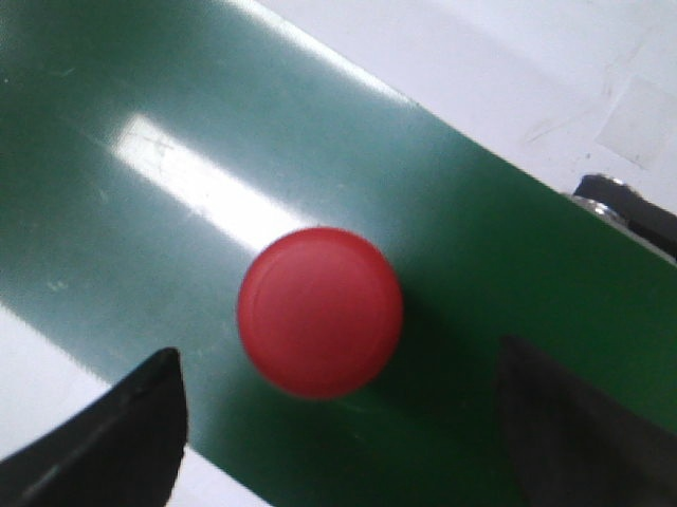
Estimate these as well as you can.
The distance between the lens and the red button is 0.117 m.
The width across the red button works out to 0.038 m.
